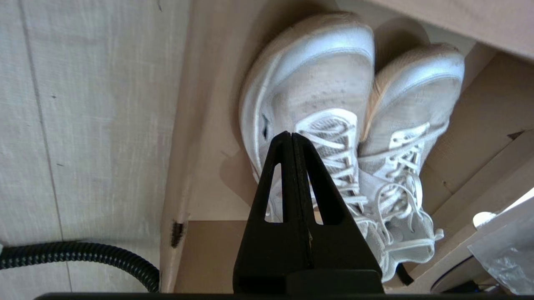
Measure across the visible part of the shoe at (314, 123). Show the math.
Real size ≈ 9.0 cm
Edges: (239, 123), (363, 123)
Size in pixels = 363 - 239 = 124 px
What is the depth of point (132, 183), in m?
0.310
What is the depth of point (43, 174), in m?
0.271
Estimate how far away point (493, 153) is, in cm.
25.5
